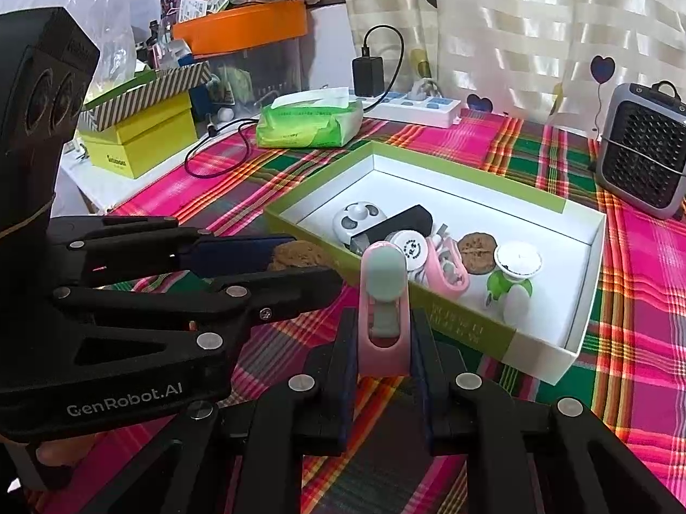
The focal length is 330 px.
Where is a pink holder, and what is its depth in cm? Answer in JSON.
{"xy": [392, 358], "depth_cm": 10.5}
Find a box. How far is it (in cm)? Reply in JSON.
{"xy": [467, 199], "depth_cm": 30.7}
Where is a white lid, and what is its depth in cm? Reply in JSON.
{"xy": [518, 260], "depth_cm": 19.8}
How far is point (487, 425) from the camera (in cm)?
6.1
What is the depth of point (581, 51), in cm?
35.9
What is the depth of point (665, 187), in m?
0.252
